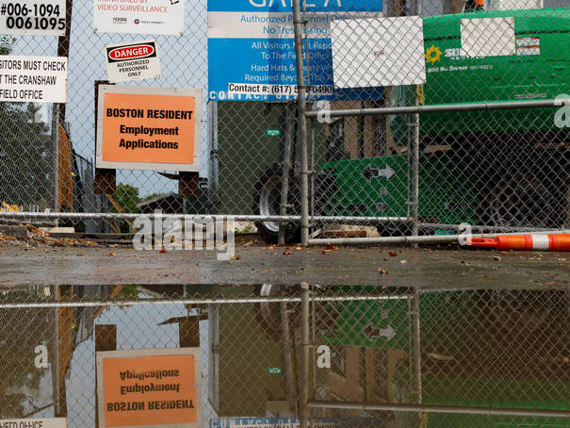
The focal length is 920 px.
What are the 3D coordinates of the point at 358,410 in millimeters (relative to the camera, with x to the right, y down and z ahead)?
(187, 503, 2351)

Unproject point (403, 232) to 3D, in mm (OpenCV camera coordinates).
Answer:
(1221, 199, 9743)

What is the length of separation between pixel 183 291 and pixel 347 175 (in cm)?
476

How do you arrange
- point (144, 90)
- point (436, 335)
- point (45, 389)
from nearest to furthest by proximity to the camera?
point (45, 389), point (436, 335), point (144, 90)

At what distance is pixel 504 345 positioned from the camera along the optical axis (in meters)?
3.33

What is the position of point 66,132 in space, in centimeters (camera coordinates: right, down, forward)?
(-246, -92, 1024)

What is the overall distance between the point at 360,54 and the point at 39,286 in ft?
14.4

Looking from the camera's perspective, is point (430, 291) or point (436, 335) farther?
point (430, 291)

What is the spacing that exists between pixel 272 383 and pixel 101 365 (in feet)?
1.88

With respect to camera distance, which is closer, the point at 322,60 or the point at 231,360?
the point at 231,360

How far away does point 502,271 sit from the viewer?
20.7 feet

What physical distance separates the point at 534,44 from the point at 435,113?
3.43 feet

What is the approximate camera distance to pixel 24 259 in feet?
23.2

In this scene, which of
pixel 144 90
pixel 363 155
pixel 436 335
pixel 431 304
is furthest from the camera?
pixel 363 155

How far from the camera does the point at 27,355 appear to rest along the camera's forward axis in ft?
9.53

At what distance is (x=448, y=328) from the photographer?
374cm

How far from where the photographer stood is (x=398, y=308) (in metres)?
4.39

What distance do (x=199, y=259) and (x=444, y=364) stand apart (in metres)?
4.38

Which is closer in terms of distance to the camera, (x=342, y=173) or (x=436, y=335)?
(x=436, y=335)

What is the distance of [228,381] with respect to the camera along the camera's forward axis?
2.71 metres

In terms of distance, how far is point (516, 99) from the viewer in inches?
348

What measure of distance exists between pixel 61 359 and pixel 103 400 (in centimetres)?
56

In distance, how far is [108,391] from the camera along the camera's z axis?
249 centimetres
